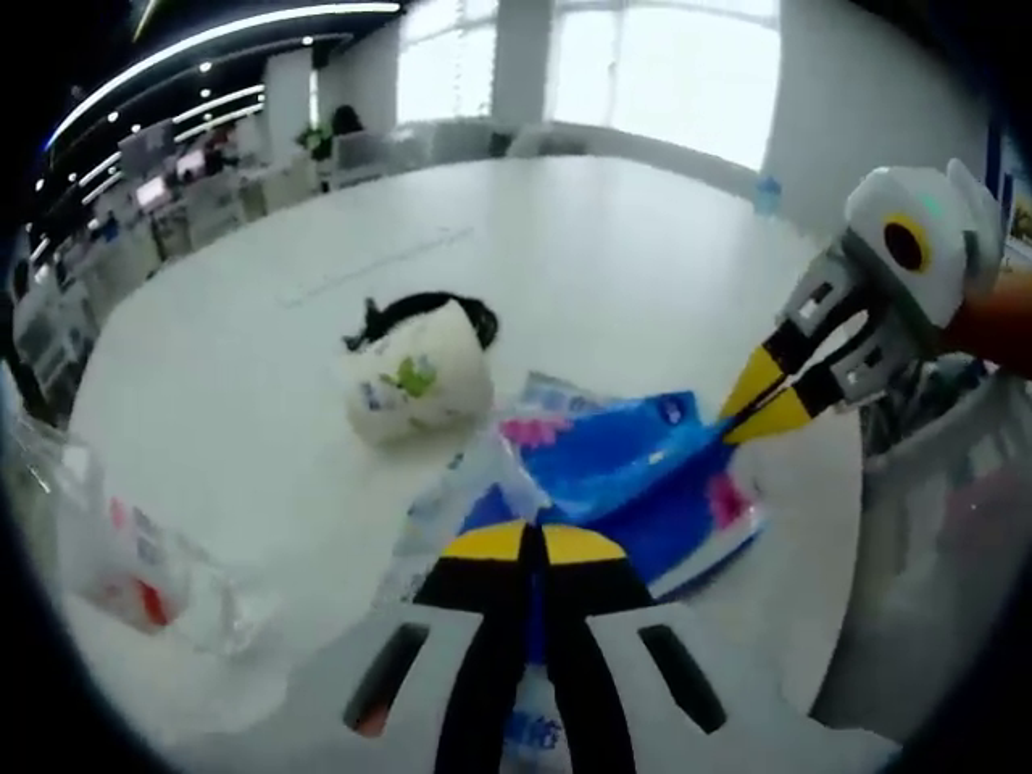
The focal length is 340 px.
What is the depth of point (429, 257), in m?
0.400
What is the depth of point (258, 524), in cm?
14.3
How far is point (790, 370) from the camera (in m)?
0.133
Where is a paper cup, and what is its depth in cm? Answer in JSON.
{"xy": [421, 379], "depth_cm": 17.3}
